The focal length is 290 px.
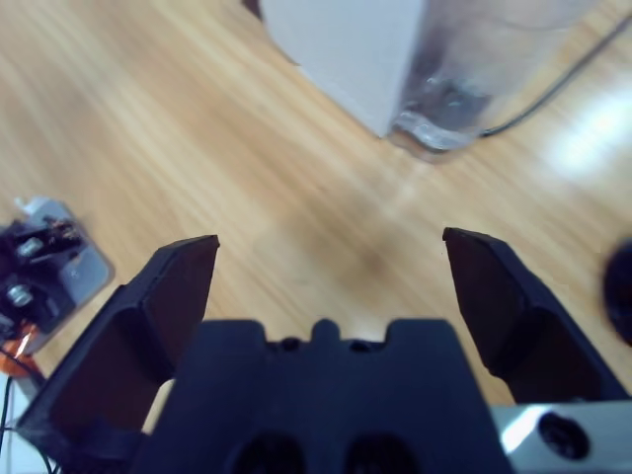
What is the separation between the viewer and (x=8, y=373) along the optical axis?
24.6 centimetres

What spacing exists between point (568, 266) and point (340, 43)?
0.27m

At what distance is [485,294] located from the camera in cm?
9.2

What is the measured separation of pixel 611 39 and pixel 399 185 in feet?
0.96

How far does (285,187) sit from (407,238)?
12.5 centimetres

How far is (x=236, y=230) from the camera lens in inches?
10.98

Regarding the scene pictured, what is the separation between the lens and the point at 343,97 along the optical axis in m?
0.28

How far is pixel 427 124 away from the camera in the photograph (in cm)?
24.2

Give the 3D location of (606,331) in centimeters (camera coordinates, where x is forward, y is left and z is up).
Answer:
(24.8, -24.5, -7.0)

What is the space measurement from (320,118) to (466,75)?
149mm

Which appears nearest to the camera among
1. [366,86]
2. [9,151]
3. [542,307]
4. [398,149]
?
[542,307]

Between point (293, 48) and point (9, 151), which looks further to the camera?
point (9, 151)

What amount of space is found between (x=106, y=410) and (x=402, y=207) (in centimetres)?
25.6

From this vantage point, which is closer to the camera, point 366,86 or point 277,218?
point 366,86

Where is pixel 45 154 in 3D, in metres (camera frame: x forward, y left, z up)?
(0.306, 0.298, 0.103)

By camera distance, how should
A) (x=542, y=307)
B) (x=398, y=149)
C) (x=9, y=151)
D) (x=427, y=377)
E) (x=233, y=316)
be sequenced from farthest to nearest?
(x=9, y=151) > (x=398, y=149) > (x=233, y=316) > (x=542, y=307) > (x=427, y=377)

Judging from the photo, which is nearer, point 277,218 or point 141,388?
point 141,388

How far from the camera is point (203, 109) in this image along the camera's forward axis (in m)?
0.31

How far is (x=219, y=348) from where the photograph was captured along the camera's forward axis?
5.5 cm

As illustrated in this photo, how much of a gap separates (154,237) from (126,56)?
0.723 ft

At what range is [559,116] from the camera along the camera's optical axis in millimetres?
286

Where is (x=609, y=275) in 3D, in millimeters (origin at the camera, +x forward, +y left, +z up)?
(250, -249, -21)

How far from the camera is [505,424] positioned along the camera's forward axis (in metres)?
0.05
